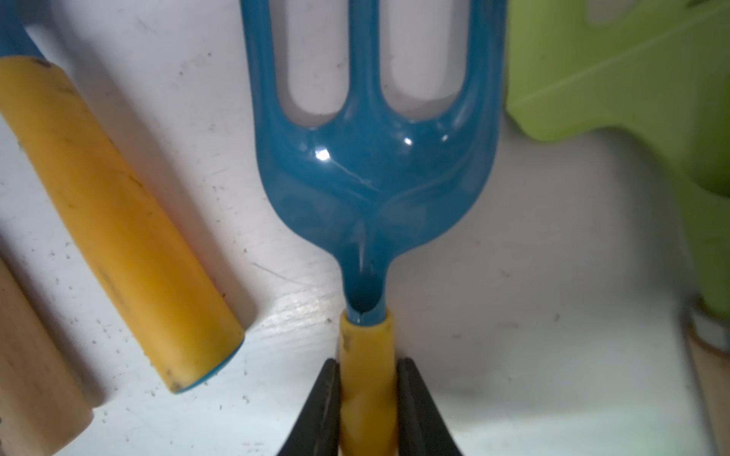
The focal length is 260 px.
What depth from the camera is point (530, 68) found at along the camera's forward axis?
6.8 cm

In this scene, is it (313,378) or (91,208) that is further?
(313,378)

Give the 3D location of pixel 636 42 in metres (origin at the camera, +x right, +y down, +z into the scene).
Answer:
(0.070, -0.044, 0.065)

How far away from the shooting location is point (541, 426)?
0.310 ft

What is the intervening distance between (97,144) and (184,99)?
0.088ft

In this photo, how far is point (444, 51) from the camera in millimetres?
72

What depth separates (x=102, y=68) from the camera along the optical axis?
0.083 m

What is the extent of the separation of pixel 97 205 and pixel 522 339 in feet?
0.456

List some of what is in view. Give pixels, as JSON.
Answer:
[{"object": "blue-headed rake", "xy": [371, 177]}]

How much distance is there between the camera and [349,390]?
0.083 m

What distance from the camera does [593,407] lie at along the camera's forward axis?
91 mm

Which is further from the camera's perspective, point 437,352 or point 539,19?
point 437,352

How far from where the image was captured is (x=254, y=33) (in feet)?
0.243

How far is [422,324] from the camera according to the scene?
9.2cm

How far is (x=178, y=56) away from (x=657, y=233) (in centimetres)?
15.4

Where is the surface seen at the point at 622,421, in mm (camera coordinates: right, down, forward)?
(92, 64, 90)
